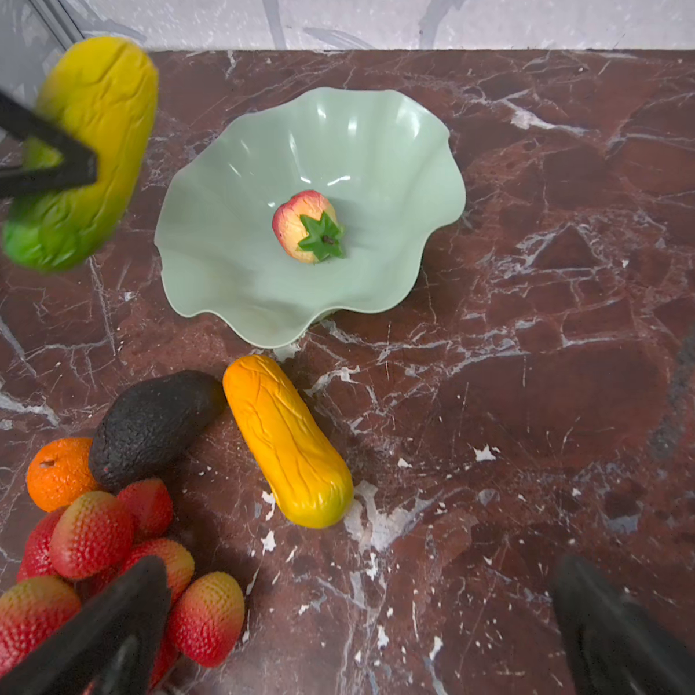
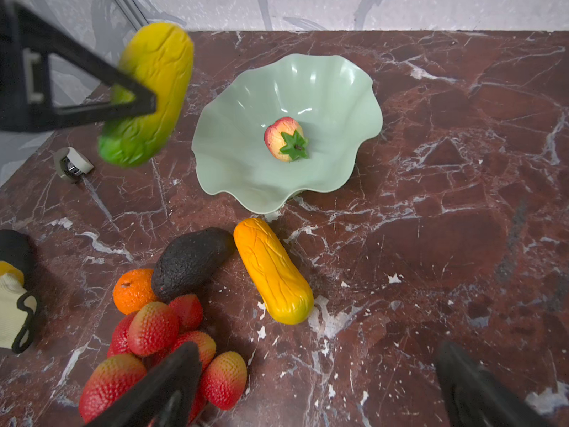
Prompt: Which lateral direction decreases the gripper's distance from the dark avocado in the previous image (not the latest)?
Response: Left.

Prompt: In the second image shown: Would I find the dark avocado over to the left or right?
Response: Left.

